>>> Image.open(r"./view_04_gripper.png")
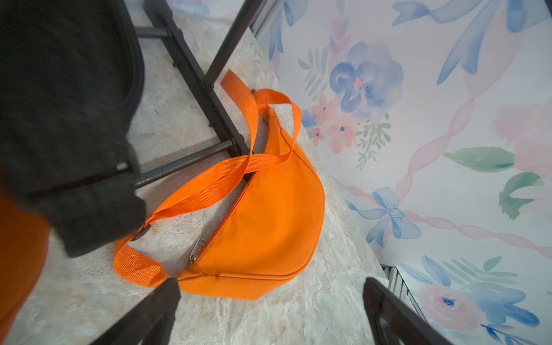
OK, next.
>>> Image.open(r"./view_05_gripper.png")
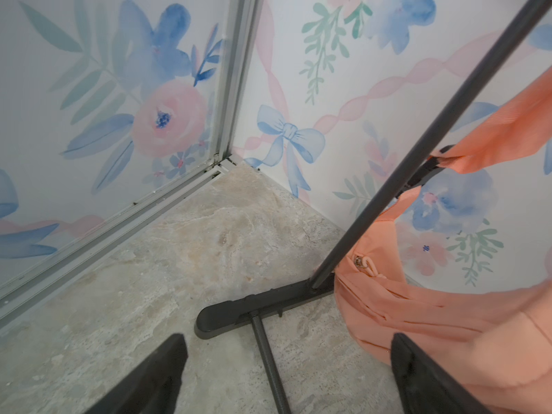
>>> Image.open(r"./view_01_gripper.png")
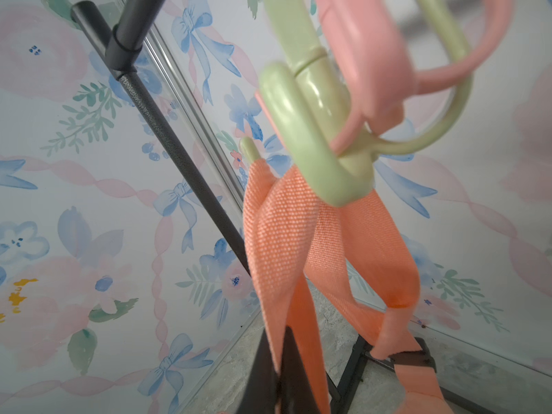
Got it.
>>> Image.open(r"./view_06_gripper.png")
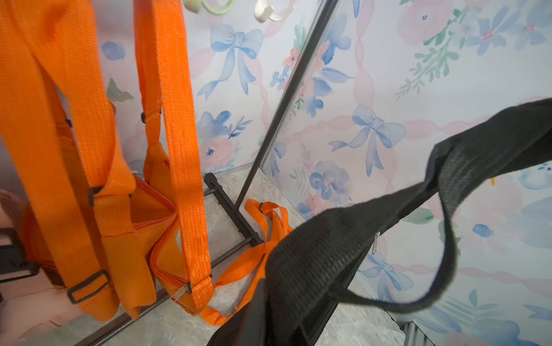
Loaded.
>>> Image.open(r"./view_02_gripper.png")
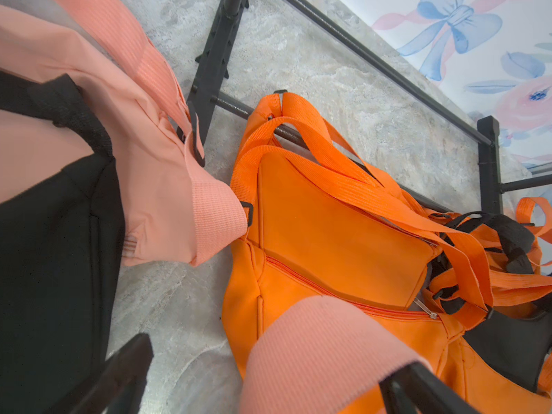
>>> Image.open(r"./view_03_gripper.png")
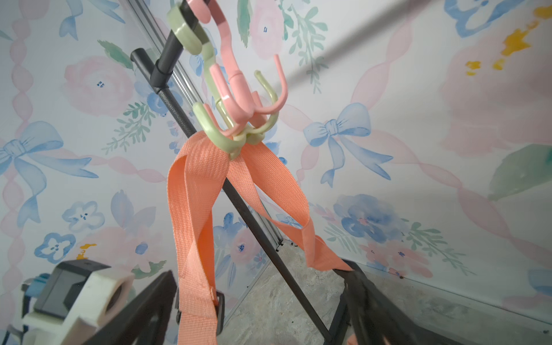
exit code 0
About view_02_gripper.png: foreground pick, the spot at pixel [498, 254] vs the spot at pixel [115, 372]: The spot at pixel [115, 372]
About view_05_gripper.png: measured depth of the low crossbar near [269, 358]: 10.3 in
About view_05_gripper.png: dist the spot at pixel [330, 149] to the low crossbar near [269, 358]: 12.6 in
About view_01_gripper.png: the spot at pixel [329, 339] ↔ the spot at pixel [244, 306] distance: 12.0 in
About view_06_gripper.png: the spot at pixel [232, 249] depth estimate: 19.6 in
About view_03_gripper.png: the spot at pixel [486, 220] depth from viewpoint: 11.8 in
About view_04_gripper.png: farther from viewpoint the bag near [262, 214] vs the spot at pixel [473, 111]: The spot at pixel [473, 111]
